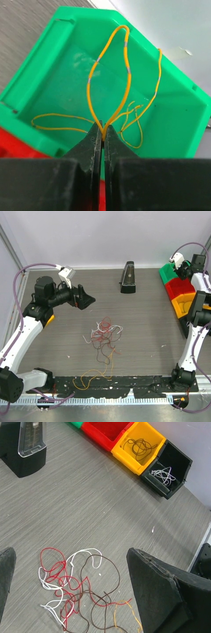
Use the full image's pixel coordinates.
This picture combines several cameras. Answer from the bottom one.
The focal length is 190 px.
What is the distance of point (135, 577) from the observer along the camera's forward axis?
134mm

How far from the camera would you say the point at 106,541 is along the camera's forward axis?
50.3 centimetres

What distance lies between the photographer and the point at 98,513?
0.527 meters

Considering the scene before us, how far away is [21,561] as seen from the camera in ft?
1.251

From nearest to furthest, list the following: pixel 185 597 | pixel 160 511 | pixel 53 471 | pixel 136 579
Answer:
pixel 185 597 < pixel 136 579 < pixel 53 471 < pixel 160 511

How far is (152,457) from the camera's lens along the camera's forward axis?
607 mm

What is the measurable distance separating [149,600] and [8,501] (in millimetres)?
409

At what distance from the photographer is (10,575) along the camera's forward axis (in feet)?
0.417

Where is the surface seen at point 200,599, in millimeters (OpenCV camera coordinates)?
(32, 25, 71)

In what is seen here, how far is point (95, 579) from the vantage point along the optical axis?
0.446 m

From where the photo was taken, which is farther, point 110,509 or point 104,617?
point 110,509

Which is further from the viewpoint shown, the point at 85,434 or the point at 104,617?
the point at 85,434

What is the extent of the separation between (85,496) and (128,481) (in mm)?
175

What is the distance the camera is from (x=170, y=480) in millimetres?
678

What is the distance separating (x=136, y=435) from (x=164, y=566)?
0.691 meters

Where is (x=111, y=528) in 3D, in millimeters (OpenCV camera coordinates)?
(16, 2, 528)

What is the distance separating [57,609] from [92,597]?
0.083 metres
